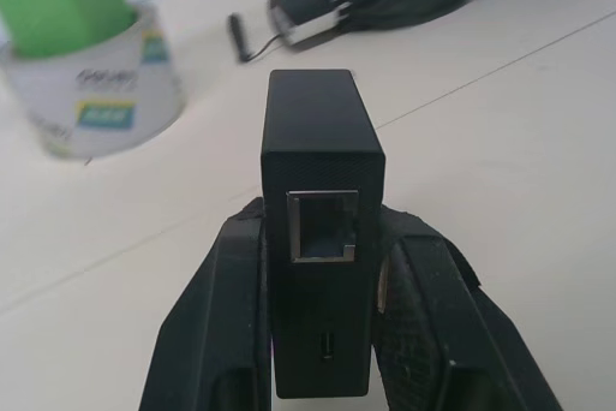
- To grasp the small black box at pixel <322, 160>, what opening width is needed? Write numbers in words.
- two centimetres
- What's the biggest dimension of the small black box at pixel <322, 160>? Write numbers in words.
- seven centimetres
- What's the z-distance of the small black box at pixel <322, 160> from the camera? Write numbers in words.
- seven centimetres
